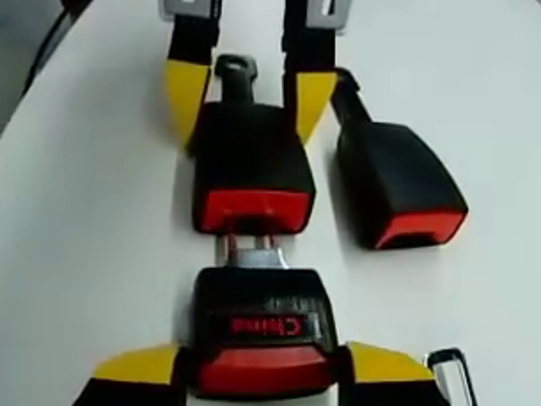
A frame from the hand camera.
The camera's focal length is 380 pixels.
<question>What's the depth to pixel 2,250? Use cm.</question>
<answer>14.4 centimeters</answer>
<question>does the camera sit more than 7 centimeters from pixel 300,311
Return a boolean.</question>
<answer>true</answer>
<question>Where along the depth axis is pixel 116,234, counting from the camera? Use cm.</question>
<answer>16.4 centimeters</answer>
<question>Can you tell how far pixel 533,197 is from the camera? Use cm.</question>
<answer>23.7 centimeters</answer>
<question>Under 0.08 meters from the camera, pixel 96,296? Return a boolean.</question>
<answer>false</answer>
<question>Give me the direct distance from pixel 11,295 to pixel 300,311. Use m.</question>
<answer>0.123 meters</answer>
